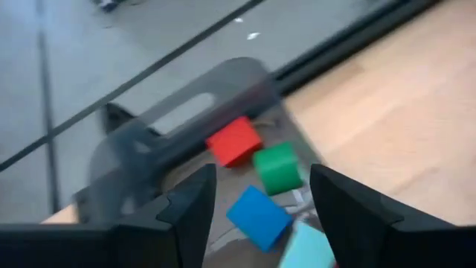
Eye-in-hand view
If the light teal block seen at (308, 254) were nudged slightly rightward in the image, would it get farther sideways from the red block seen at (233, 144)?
Yes
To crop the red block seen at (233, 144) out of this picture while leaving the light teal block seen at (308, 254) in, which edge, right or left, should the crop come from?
Left
